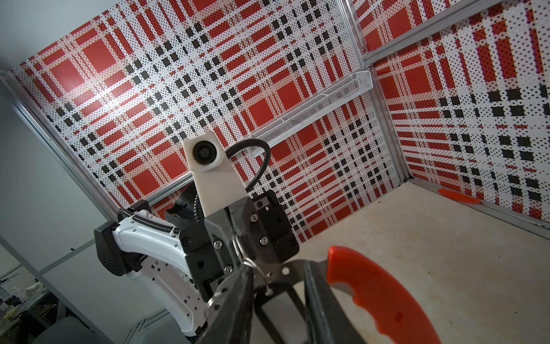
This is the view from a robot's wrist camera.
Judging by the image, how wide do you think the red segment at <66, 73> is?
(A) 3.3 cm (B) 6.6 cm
B
